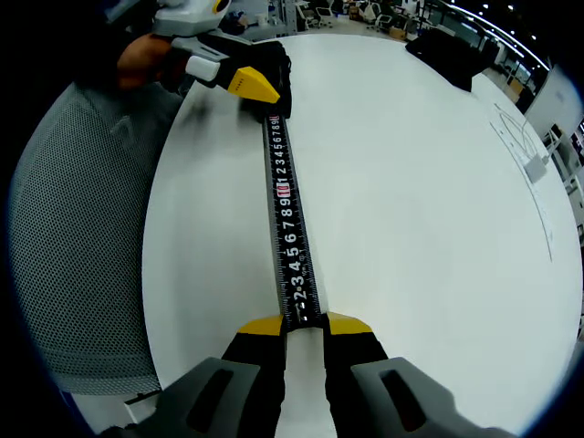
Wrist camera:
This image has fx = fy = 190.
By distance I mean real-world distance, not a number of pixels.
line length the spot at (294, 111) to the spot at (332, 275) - 18.3 cm
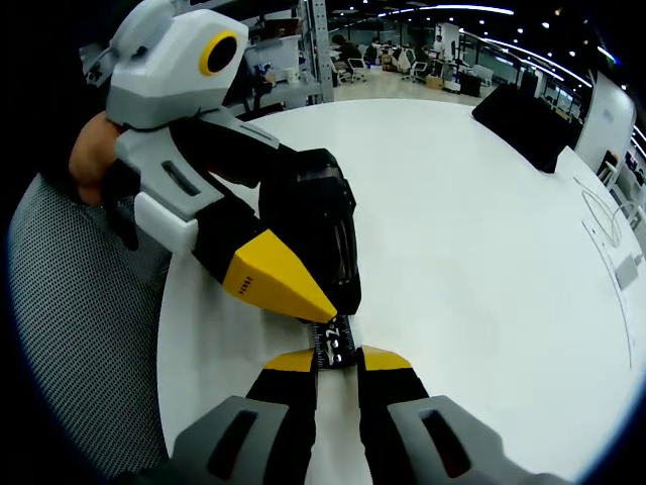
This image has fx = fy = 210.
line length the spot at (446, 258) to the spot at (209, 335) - 19.2 cm
